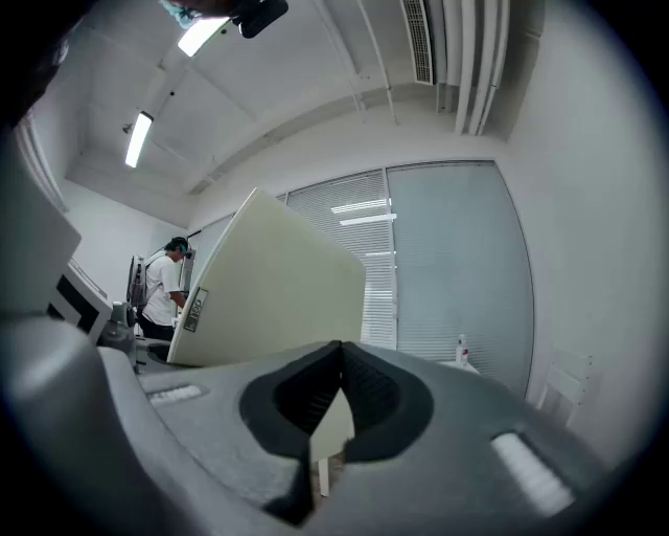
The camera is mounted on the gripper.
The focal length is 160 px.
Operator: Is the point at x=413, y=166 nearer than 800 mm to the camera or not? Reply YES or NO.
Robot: NO
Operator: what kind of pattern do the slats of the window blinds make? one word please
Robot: stripes
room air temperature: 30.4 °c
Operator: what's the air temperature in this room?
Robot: 30.4 °c
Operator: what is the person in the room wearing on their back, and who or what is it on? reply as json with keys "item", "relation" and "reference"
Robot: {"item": "backpack", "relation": "on", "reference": "person in white t-shirt"}
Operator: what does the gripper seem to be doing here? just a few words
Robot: handling a pale flat panel
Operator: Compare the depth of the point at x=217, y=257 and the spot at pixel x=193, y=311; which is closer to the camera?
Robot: spot at pixel x=193, y=311
